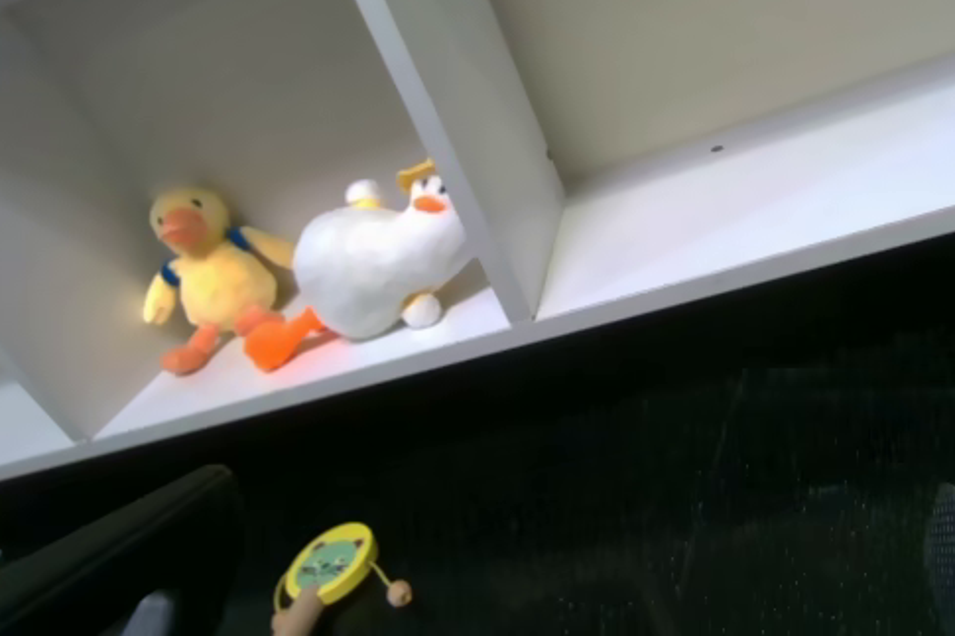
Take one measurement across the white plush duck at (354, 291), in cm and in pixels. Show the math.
Physical size ≈ 7.4 cm
Edge pixels: (330, 211), (369, 337)
Size in the image = √((369 - 330)² + (337 - 211)²) = 132 px
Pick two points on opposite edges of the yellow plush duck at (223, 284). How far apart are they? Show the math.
Physical size ≈ 8.5 cm
Edge pixels: (154, 280), (273, 287)
Size in the image = √((273 - 154)² + (287 - 280)²) = 119 px
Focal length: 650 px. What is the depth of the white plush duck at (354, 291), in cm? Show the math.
Depth = focal length · physical size / size in the image = 650 · 7.4 / 132 = 36.4 cm
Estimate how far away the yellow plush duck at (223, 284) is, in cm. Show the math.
Depth = focal length · physical size / size in the image = 650 · 8.5 / 119 = 46.4 cm
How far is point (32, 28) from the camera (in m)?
0.425
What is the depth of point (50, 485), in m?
0.609
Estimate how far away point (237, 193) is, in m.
0.473
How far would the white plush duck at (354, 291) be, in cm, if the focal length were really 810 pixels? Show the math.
Depth = focal length · physical size / size in the image = 810 · 7.4 / 132 = 45.4 cm
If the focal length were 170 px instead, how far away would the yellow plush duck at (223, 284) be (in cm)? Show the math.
Depth = focal length · physical size / size in the image = 170 · 8.5 / 119 = 12.1 cm
